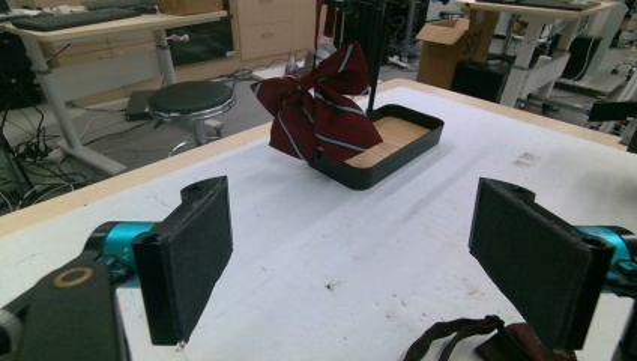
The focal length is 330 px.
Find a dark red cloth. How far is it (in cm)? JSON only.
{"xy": [322, 121], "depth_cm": 34.8}
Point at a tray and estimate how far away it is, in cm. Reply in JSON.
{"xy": [410, 130], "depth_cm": 48.8}
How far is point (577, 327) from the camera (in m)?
0.066
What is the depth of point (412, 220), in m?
0.333
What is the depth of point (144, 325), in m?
0.229
